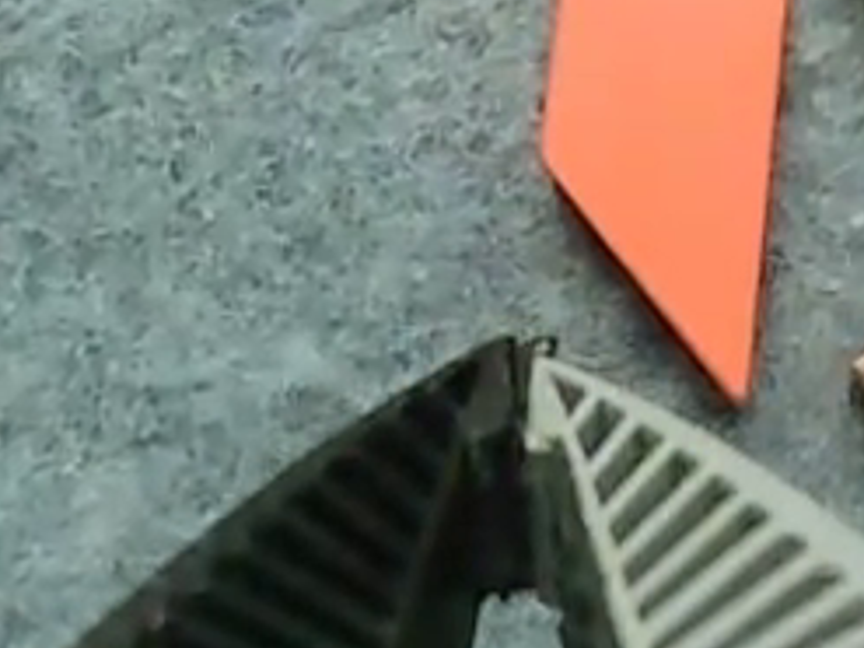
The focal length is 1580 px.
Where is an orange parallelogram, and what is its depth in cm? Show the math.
Pixel: (662, 92)
Endpoints: (552, 65), (778, 87)
Apparent size = √((778 - 552)² + (87 - 65)²) = 227 px
Real size ≈ 2.5 cm
Depth = focal length · real size / apparent size = 1580 · 2.5 / 227 = 17.4 cm
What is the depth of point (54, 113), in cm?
18.7
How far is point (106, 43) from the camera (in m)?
0.188
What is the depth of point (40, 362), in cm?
18.2
